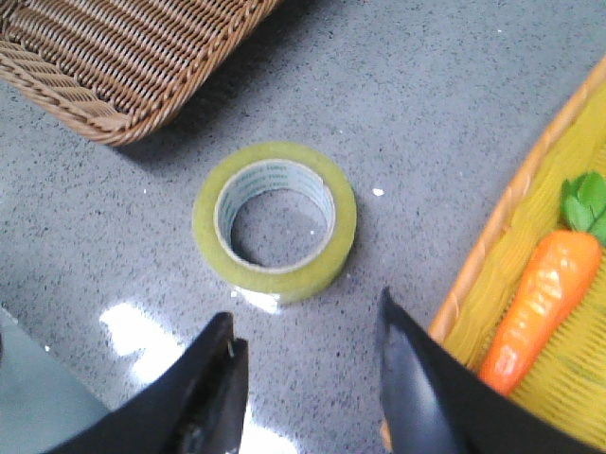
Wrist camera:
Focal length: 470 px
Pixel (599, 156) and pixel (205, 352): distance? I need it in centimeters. 37.3 cm
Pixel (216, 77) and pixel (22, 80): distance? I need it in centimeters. 14.6 cm
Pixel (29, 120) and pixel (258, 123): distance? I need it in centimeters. 19.1 cm
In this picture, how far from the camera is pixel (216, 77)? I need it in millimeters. 405 mm
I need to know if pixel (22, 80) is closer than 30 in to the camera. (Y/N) Y
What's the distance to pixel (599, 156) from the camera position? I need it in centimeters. 35.8 cm
